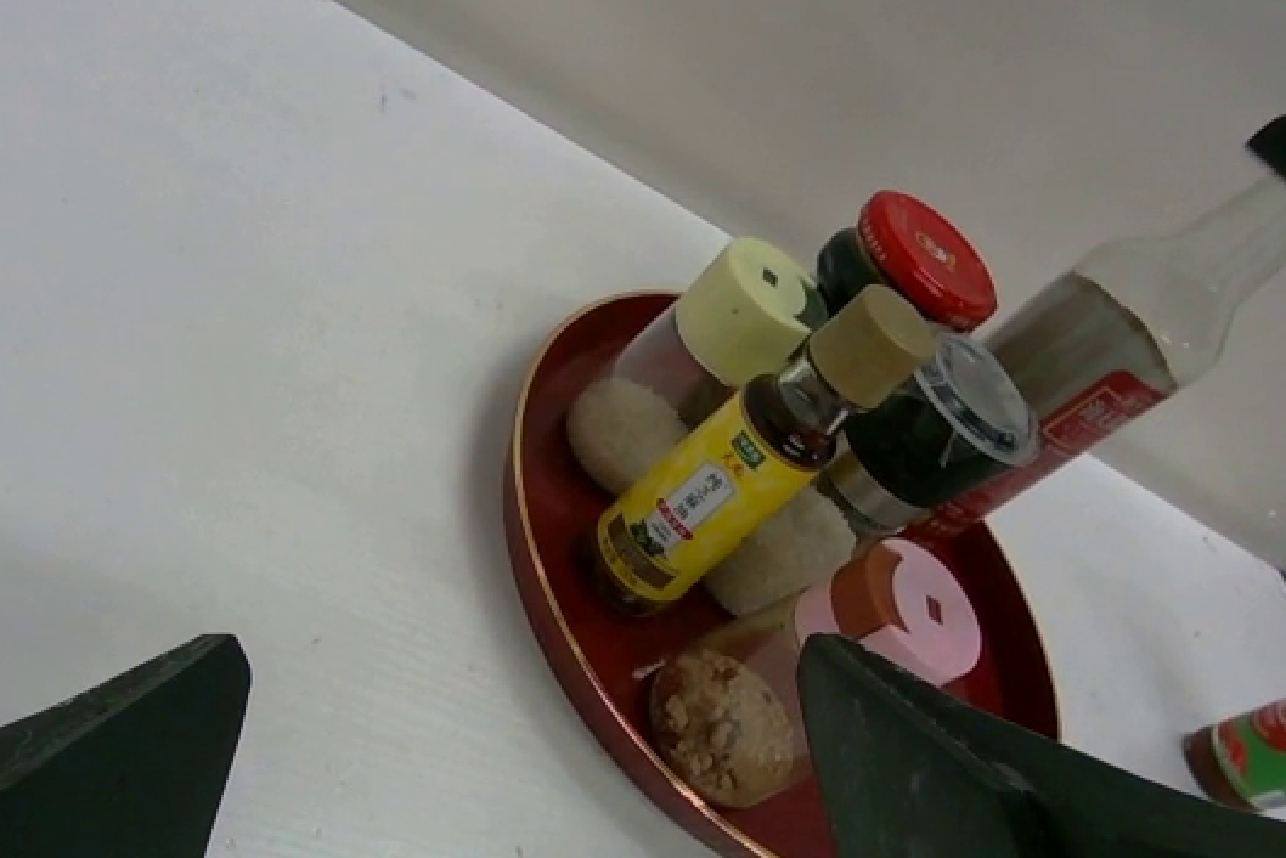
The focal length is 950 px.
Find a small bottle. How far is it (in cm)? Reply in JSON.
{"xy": [764, 446], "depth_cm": 29.7}
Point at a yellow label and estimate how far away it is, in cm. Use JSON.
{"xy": [689, 514], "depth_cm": 32.4}
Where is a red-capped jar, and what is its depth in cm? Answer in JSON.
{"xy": [903, 246], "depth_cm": 34.9}
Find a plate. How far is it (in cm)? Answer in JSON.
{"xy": [611, 640], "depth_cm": 36.0}
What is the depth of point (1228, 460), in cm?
73.4
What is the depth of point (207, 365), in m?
0.34
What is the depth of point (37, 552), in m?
0.27
